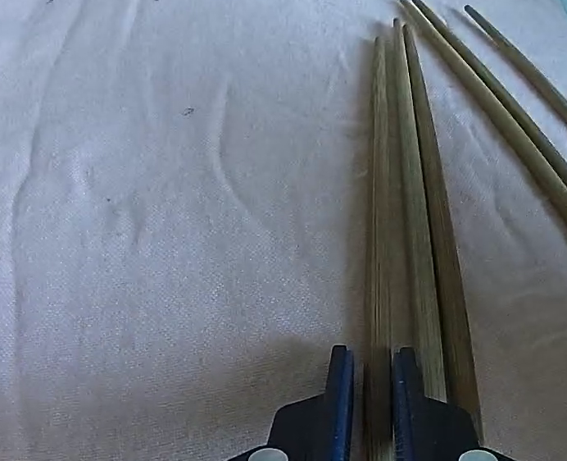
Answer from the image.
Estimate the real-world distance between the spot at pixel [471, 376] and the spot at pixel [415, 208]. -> Around 58 millimeters, point to point.
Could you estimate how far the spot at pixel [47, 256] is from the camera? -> Somewhere near 141 millimeters.
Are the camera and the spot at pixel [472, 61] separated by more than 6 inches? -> yes
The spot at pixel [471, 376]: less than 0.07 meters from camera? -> no
